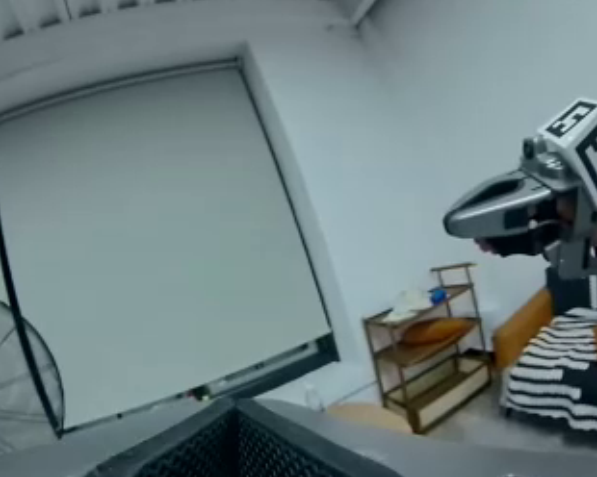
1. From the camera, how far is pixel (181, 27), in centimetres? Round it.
148 centimetres
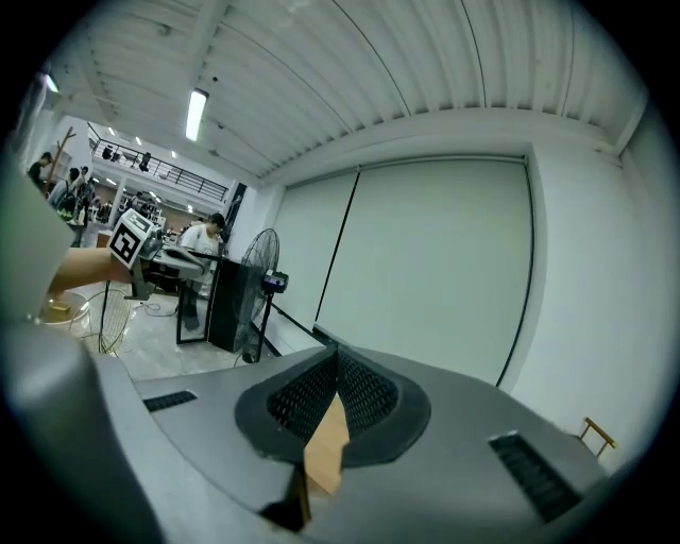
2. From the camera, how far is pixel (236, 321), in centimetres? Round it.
157 centimetres
